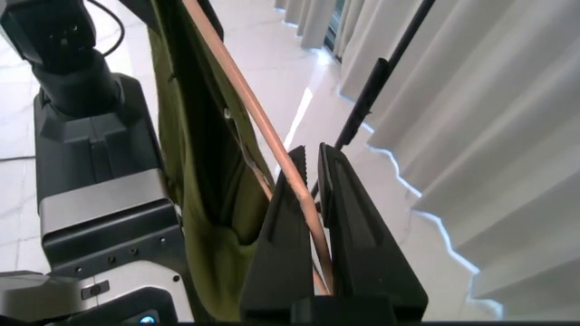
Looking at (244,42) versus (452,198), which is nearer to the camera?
(452,198)

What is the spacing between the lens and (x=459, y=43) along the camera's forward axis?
3.644 ft

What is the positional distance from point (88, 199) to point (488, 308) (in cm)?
140.9

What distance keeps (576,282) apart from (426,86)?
2.782 ft

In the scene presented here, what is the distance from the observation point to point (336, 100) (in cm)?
175.7

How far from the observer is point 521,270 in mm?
1008

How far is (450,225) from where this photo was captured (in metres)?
1.290

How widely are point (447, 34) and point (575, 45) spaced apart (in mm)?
406

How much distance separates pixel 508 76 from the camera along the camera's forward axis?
97.9 centimetres

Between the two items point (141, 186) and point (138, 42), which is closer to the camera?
point (141, 186)

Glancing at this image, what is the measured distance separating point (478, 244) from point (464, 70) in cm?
69.9

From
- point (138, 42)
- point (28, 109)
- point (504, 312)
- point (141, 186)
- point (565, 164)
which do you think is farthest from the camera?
point (138, 42)

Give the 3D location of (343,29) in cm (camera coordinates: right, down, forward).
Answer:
(34.8, -82.5, 179.9)

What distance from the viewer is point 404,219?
1.337 meters

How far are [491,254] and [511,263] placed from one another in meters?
0.079

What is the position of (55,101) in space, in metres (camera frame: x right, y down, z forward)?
(-0.322, -0.085, 0.403)

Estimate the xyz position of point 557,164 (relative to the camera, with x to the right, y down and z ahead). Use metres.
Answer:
(0.842, 0.004, 0.898)

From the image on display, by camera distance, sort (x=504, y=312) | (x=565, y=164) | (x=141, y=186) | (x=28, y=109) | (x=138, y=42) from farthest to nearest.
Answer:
1. (x=138, y=42)
2. (x=28, y=109)
3. (x=504, y=312)
4. (x=565, y=164)
5. (x=141, y=186)

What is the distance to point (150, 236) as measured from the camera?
37.5 centimetres

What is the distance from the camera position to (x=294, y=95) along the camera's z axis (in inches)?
67.19

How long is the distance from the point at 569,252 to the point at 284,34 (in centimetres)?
189.4

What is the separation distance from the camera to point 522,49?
930 mm

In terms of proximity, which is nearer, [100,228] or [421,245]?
[100,228]
